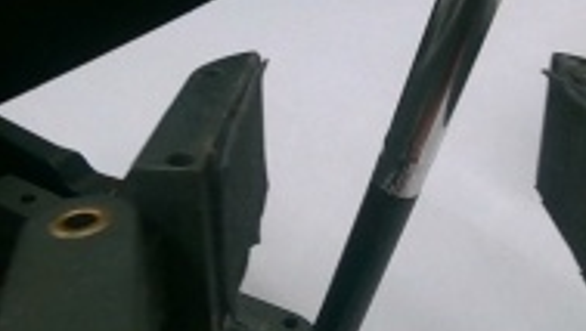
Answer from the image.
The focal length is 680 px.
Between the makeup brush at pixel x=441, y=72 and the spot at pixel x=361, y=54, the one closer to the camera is the makeup brush at pixel x=441, y=72.
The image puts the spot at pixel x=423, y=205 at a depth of 26.2 cm.
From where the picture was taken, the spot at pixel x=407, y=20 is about 39.4 cm away.
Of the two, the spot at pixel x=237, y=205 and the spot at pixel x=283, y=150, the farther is the spot at pixel x=283, y=150.
